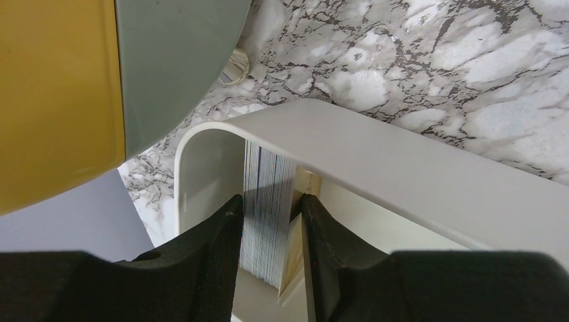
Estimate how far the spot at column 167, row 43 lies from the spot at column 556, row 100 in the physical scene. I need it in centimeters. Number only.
15.8
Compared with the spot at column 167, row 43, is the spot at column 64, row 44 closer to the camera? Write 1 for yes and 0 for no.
1
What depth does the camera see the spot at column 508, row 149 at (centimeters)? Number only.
13.1
